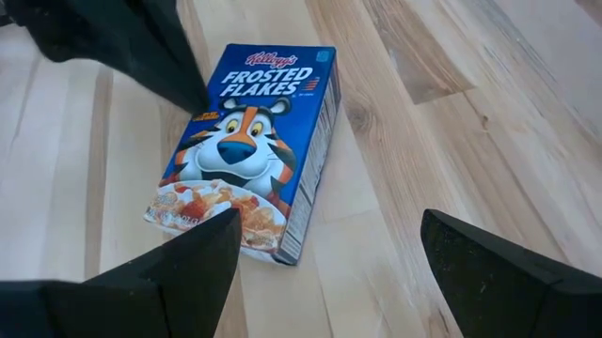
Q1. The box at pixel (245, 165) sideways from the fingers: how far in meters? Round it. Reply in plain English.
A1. Approximately 0.04m to the left.

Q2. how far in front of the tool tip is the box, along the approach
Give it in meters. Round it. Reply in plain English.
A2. Around 0.04m to go.

